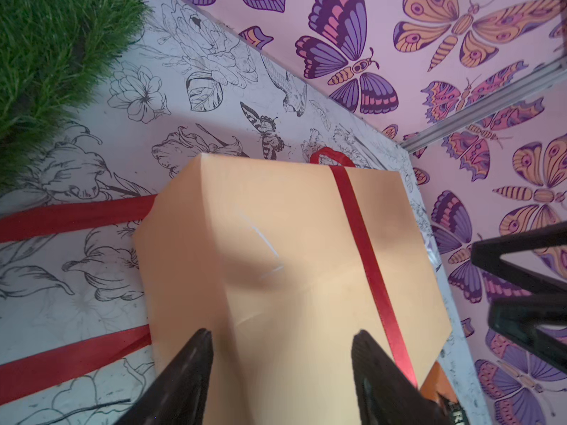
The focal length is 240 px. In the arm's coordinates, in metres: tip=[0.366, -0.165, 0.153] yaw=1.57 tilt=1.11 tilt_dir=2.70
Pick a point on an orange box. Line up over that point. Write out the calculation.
Orange box: pixel (437, 382)
Going straight down, the gripper lands at: (273, 343)
Gap right in the picture ≈ 0.291 m
Gap up in the picture ≈ -0.042 m
Picture right, in the arm's axes = (cos(yaw), sin(yaw)) = (cos(1.57), sin(1.57)) = (0.001, 1.000)
Picture up, in the arm's axes = (-sin(yaw), cos(yaw)) = (-1.000, 0.001)
Move = gap right × picture right + gap up × picture up = 0.291 × (0.001, 1.000) + (-0.042) × (-1.000, 0.001) = (0.042, 0.291) m
New position = tip + move = (0.366, -0.165) + (0.042, 0.291) = (0.408, 0.126) m
Distance to move = √(0.042² + 0.291²) = 0.294 m
Lined up already (within 0.02 m)? 0.294 ≥ 0.02, so no
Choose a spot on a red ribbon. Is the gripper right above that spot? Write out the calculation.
Red ribbon: pixel (47, 220)
Going straight down, the gripper lands at: (273, 343)
Gap right in the picture ≈ -0.098 m
Gap up in the picture ≈ 0.072 m
Picture right, in the arm's axes = (cos(yaw), sin(yaw)) = (cos(1.57), sin(1.57)) = (0.001, 1.000)
Picture up, in the arm's axes = (-sin(yaw), cos(yaw)) = (-1.000, 0.001)
Move = gap right × picture right + gap up × picture up = -0.098 × (0.001, 1.000) + 0.072 × (-1.000, 0.001) = (-0.072, -0.098) m
New position = tip + move = (0.366, -0.165) + (-0.072, -0.098) = (0.294, -0.263) m
Distance to move = √((-0.072)² + (-0.098)²) = 0.122 m
Lined up (within 0.02 m)? 0.122 ≥ 0.02, so no
